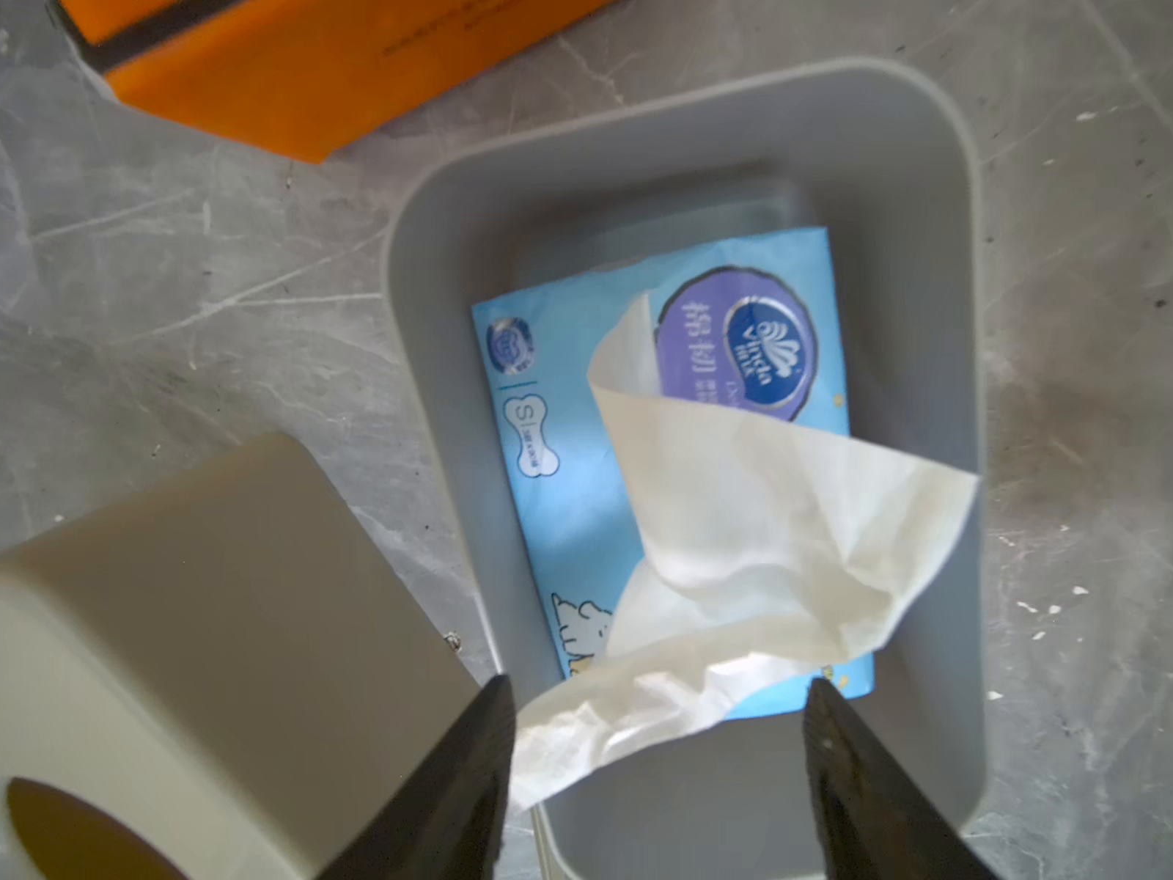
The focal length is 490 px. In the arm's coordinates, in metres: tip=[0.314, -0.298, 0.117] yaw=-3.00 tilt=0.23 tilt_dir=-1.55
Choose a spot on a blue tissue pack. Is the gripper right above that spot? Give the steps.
Blue tissue pack: pixel (743, 306)
Spot straight below the gripper: (646, 565)
Error right in the image: about 0.024 m
Error up in the image: about 0.069 m
Image right, in the arm's axes = (cos(yaw), sin(yaw)) = (cos(-3.00), sin(-3.00)) = (-0.990, -0.141)
Image up, in the arm's axes = (-sin(yaw), cos(yaw)) = (0.141, -0.990)
Move = error right * image right + error up * image up = 0.024 * (-0.990, -0.141) + 0.069 * (0.141, -0.990) = (-0.014, -0.072) m
Goal = tip + move = (0.314, -0.298) + (-0.014, -0.072) = (0.300, -0.370) m
Length of the move = sqrt((-0.014)^2 + (-0.072)^2) = 0.073 m
Lined up (within 0.02 m)? 0.073 >= 0.02, so no
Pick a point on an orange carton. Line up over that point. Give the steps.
Orange carton: pixel (289, 78)
Spot straight below the gripper: (646, 565)
Error right in the image: about -0.087 m
Error up in the image: about 0.120 m
Image right, in the arm's axes = (cos(yaw), sin(yaw)) = (cos(-3.00), sin(-3.00)) = (-0.990, -0.141)
Image up, in the arm's axes = (-sin(yaw), cos(yaw)) = (0.141, -0.990)
Move = error right * image right + error up * image up = -0.087 * (-0.990, -0.141) + 0.120 * (0.141, -0.990) = (0.103, -0.107) m
Goal = tip + move = (0.314, -0.298) + (0.103, -0.107) = (0.417, -0.405) m
Length of the move = sqrt(0.103^2 + (-0.107)^2) = 0.149 m
Lined up before the move (within 0.02 m)? 0.149 >= 0.02, so no
